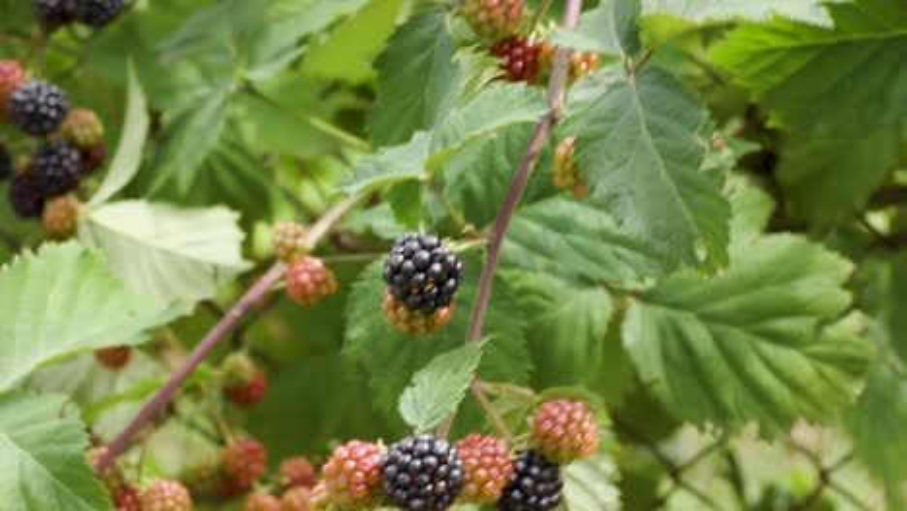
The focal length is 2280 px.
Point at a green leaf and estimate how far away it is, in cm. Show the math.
Location: (750, 337)
Endpoints: (630, 353), (849, 326)
Size in pixels = √((849 − 630)² + (353 − 326)²) = 221 px
Physical size ≈ 6.3 cm
Depth = focal length × physical size / size in pixels = 2280 × 6.3 / 221 = 65.0 cm
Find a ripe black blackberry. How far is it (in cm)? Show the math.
Location: (423, 271)
Endpoints: (398, 239), (444, 306)
Size in pixels = √((444 − 398)² + (306 − 239)²) = 81 px
Physical size ≈ 2.0 cm
Depth = focal length × physical size / size in pixels = 2280 × 2.0 / 81 = 56.3 cm
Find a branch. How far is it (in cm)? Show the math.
Location: (218, 335)
Endpoints: (95, 471), (353, 196)
Size in pixels = √((353 − 95)² + (471 − 196)²) = 377 px
Physical size ≈ 10.8 cm
Depth = focal length × physical size / size in pixels = 2280 × 10.8 / 377 = 65.3 cm
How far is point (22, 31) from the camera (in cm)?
76.6
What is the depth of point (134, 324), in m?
0.62
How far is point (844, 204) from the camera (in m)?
0.73
